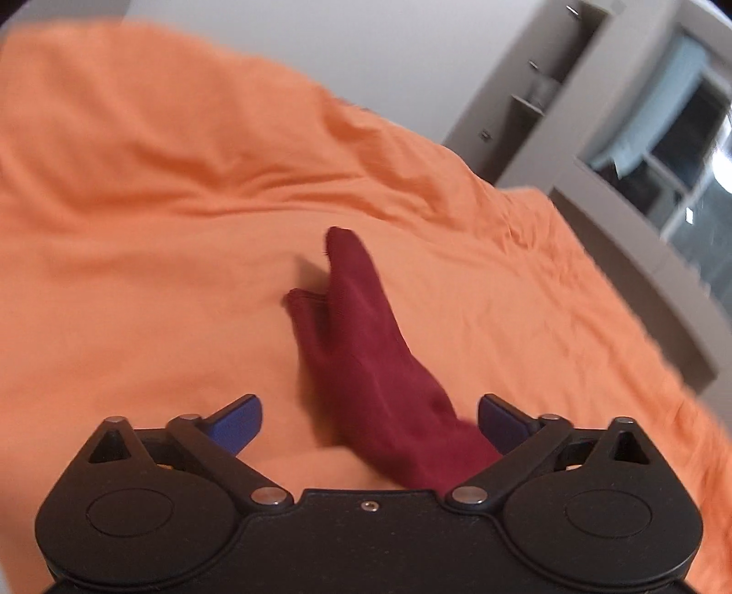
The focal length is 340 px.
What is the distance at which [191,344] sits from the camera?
0.176 m

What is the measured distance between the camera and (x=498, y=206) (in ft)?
2.564

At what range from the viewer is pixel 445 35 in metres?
1.093

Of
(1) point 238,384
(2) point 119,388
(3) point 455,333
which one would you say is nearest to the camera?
(2) point 119,388

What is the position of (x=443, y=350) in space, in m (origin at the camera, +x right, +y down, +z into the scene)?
(0.072, 0.036, 0.343)

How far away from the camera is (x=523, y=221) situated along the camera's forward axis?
0.907 m

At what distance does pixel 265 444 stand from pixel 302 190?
0.277 metres

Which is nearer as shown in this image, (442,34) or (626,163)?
(442,34)

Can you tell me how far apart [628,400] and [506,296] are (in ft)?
1.430

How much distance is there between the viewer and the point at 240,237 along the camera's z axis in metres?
0.249

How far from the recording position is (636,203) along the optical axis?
1.771 m

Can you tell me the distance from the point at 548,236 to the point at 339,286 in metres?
1.006

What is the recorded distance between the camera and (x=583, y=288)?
0.906 metres

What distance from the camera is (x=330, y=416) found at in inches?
7.46

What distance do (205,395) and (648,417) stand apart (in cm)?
90.9

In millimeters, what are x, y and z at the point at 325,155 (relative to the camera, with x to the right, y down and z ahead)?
(-54, -186, 366)

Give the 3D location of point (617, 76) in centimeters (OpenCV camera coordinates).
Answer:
(129.8, -126.1, 110.8)

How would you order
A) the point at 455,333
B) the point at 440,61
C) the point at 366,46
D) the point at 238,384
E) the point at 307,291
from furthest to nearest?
the point at 440,61, the point at 366,46, the point at 455,333, the point at 307,291, the point at 238,384

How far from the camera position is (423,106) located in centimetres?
139.5

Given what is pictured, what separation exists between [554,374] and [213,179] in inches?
20.89

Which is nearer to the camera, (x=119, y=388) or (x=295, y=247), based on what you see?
(x=119, y=388)

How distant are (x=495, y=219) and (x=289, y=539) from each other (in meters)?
0.811

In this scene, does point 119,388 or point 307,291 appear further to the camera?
point 307,291
